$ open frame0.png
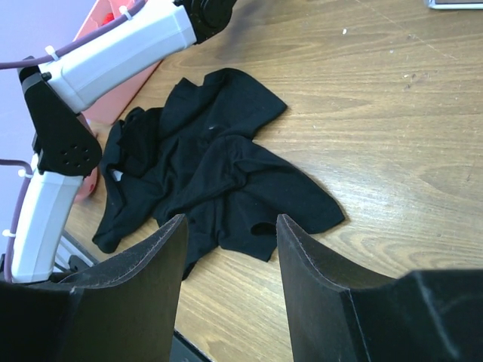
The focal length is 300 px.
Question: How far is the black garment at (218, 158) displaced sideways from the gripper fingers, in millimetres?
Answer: left: 23 millimeters

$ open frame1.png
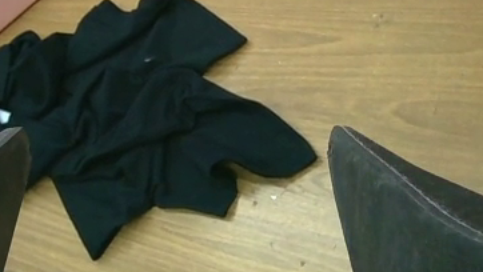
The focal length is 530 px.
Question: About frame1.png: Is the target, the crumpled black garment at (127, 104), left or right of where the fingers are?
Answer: left

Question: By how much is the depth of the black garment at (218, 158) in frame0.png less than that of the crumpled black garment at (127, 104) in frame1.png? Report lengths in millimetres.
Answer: 174 millimeters

